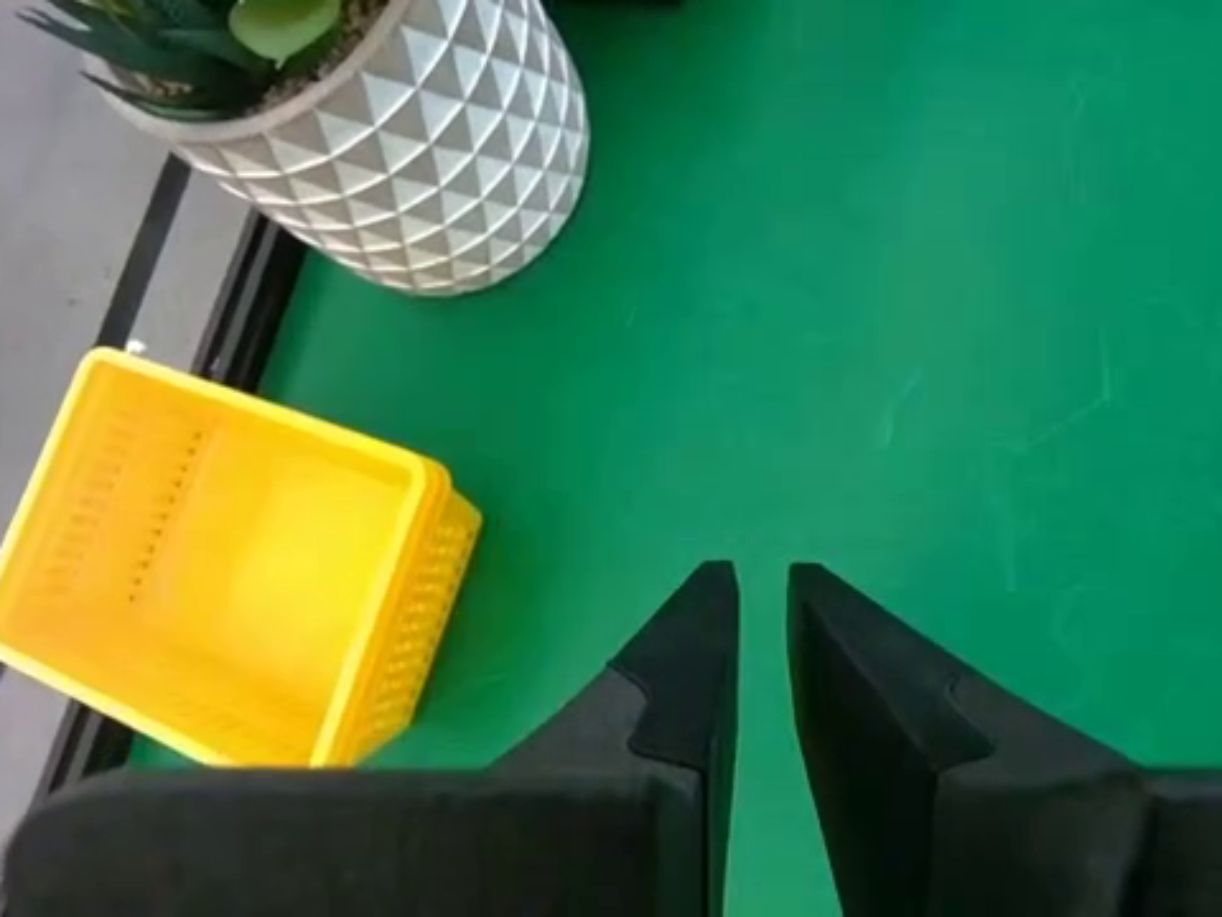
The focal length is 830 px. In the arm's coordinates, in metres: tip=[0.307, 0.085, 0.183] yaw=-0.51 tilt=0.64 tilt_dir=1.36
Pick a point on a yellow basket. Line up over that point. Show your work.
Yellow basket: pixel (222, 599)
Going straight down, the gripper lands at: (836, 654)
Offset right in the picture ≈ -0.245 m
Offset up in the picture ≈ 0.024 m
Picture right, in the arm's axes = (cos(yaw), sin(yaw)) = (cos(-0.51), sin(-0.51)) = (0.873, -0.488)
Picture up, in the arm's axes = (-sin(yaw), cos(yaw)) = (0.488, 0.873)
Move = offset right · picture right + offset up · picture up = -0.245 · (0.873, -0.488) + 0.024 · (0.488, 0.873) = (-0.202, 0.141) m
New position = tip + move = (0.307, 0.085) + (-0.202, 0.141) = (0.105, 0.226) m
Length of the move = √((-0.202)² + 0.141²) = 0.246 m
Lined up already (within 0.02 m)? 0.246 ≥ 0.02, so no
